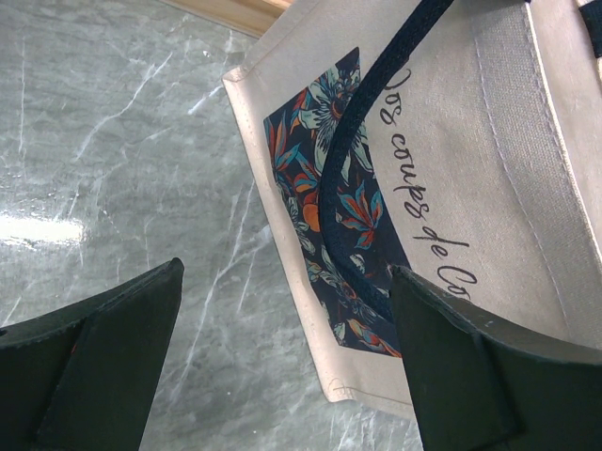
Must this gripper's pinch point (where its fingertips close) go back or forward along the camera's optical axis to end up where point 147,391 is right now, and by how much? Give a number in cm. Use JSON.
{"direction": "back", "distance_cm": 3.2}

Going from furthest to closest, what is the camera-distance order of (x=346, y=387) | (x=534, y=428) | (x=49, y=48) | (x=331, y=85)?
(x=346, y=387), (x=49, y=48), (x=331, y=85), (x=534, y=428)

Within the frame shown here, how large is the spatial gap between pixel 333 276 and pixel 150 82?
0.23 meters

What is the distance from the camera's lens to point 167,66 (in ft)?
1.08

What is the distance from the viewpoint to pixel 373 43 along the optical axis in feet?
0.72

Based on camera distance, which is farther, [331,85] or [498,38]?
[331,85]

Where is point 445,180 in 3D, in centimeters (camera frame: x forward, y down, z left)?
(18.8, -2.4, -7.5)

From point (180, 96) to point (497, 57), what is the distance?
0.27 meters

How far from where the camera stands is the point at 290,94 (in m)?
0.30

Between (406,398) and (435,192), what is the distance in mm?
194

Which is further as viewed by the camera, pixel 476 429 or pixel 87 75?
pixel 87 75

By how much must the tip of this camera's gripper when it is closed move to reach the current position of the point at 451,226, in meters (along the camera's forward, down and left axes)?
(0.048, -0.018, -0.087)

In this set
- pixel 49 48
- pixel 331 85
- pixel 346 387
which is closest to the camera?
pixel 331 85

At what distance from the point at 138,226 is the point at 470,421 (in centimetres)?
27.9

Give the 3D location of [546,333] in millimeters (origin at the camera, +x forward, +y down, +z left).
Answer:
(181, 52, -122)

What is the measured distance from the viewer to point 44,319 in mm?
87

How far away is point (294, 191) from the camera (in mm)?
321

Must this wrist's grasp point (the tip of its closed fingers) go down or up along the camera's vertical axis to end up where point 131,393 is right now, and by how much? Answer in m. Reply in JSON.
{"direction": "down", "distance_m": 0.031}

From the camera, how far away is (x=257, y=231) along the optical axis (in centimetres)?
35.5

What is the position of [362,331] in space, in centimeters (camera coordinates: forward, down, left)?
(31.4, 8.8, -5.3)

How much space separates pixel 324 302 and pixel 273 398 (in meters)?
0.10

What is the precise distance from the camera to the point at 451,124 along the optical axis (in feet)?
0.58

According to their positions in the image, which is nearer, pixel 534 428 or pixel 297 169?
pixel 534 428

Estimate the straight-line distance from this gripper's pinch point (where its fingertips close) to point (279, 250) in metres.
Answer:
0.21

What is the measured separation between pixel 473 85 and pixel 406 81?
0.04 metres

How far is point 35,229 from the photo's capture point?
0.852ft

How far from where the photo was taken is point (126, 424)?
4.09 inches
